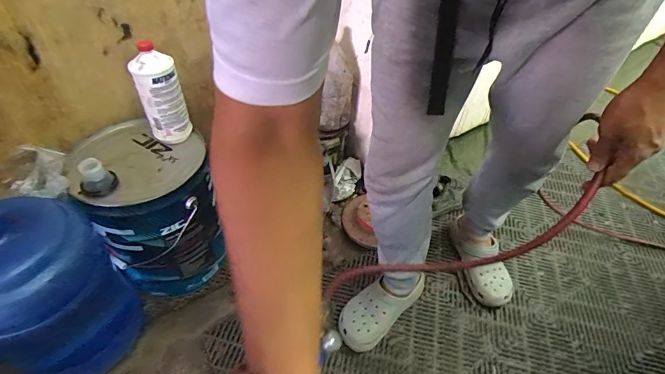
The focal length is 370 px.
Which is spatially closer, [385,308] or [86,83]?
[86,83]

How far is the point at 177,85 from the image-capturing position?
78.5 centimetres

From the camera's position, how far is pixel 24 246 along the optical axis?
2.036ft

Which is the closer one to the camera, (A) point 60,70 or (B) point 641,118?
(B) point 641,118

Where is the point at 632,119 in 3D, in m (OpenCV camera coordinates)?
(0.354, -0.080, 0.439)

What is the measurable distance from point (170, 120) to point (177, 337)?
524mm

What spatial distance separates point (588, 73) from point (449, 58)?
0.218 meters

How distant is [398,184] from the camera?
66.3 cm

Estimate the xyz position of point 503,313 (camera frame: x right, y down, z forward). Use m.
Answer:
(0.459, 0.341, 1.001)

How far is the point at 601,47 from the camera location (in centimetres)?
53.0

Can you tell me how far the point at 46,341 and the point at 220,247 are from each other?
1.305 ft

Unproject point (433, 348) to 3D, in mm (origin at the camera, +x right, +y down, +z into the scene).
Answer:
(252, 404, 934)

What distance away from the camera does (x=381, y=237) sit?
0.858 m

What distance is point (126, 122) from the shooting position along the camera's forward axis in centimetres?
91.4

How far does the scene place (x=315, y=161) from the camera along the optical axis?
12.09 inches

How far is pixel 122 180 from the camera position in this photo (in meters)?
0.774

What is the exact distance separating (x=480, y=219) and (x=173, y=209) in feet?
2.573

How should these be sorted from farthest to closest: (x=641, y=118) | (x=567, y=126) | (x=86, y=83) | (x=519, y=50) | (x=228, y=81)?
(x=86, y=83) → (x=567, y=126) → (x=519, y=50) → (x=641, y=118) → (x=228, y=81)

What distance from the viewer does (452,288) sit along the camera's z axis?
104.1 centimetres

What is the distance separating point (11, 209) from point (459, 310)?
1.012 m

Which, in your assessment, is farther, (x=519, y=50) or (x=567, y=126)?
(x=567, y=126)

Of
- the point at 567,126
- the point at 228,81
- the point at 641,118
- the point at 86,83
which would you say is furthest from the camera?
the point at 86,83

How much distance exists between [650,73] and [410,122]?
0.294m
